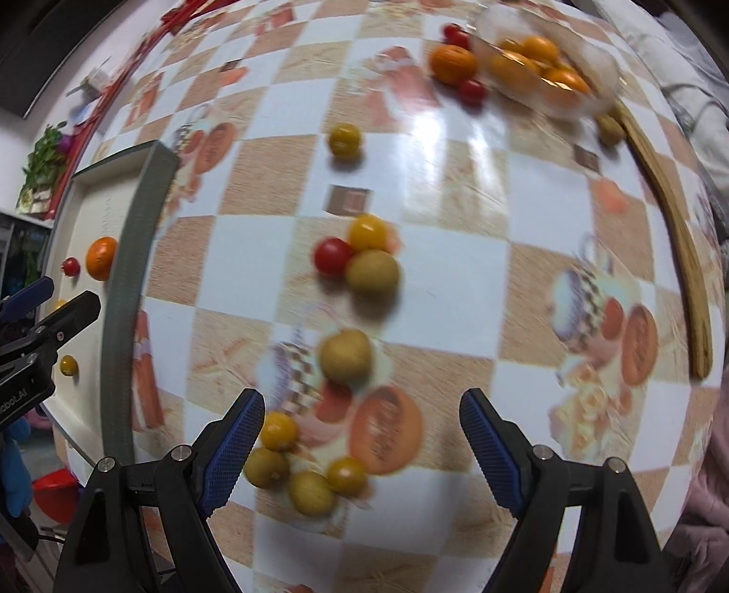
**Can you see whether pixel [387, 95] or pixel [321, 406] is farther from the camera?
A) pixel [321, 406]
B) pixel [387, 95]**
B)

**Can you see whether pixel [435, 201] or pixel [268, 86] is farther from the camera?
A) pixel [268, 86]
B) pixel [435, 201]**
A)

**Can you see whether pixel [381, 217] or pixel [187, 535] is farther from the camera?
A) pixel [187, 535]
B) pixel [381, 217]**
B)

